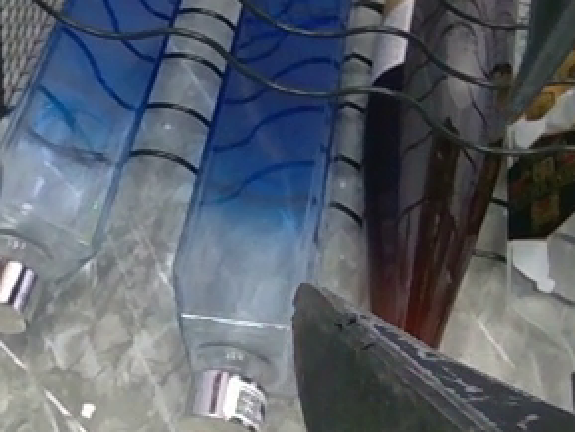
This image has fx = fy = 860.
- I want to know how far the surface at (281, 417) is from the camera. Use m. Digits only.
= 0.437
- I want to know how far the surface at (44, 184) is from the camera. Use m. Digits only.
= 0.376
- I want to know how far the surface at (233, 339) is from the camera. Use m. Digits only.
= 0.364
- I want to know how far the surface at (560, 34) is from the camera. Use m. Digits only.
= 0.305
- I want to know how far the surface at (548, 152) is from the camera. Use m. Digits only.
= 0.485
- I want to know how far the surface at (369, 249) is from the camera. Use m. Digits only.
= 0.458
